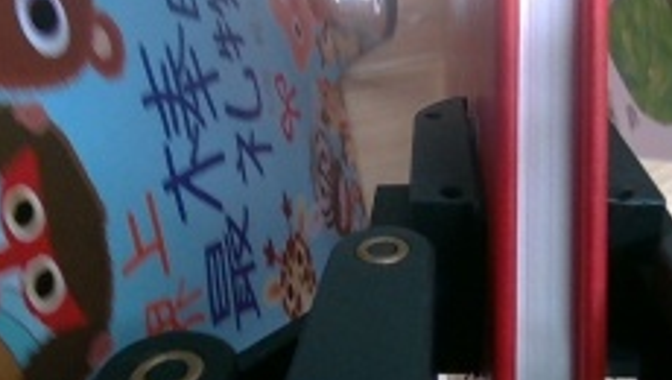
**Question:** how much deeper in the frame is the point at (615, 71) than the point at (553, 130)
(in cm)
**Answer:** 20.9

**Question:** please estimate depth for the point at (565, 241)
(in cm)
**Answer:** 7.1

**Question:** Where along the depth axis is the point at (4, 19), counting from the camera (cm)?
**Answer:** 10.0

**Question:** The point at (4, 19) and the point at (352, 302): distance (cm)?
**Answer:** 7.0

**Question:** How far off is the point at (615, 71) from the point at (553, 130) (cm)?
**Answer:** 24.0

